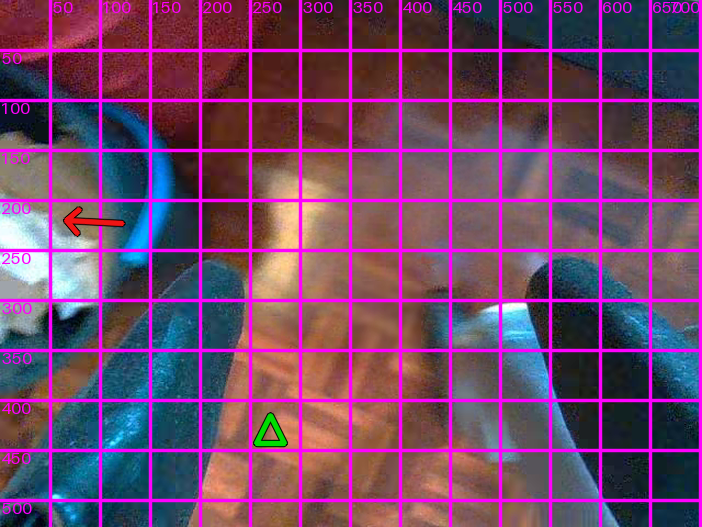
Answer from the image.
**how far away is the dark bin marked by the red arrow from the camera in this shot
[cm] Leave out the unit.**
51.9

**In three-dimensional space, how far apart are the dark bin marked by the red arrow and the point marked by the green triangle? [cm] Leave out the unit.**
41.8

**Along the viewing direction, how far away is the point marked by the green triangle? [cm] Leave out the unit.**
70.1

